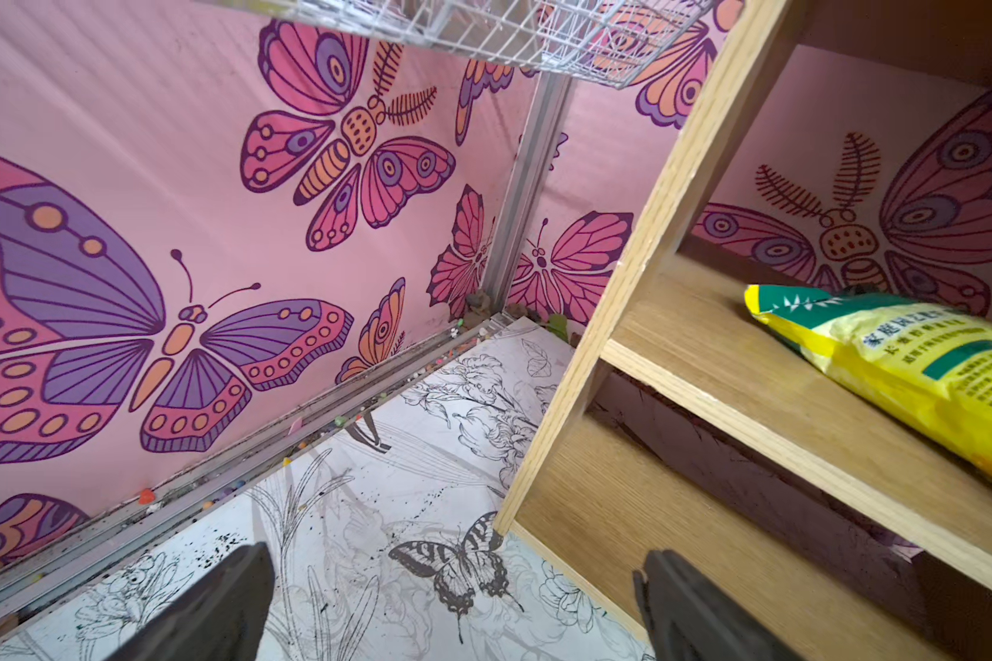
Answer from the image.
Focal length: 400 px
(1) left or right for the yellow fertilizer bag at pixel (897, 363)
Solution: My answer: right.
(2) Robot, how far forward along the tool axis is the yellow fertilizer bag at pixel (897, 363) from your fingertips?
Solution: 9.7 centimeters.
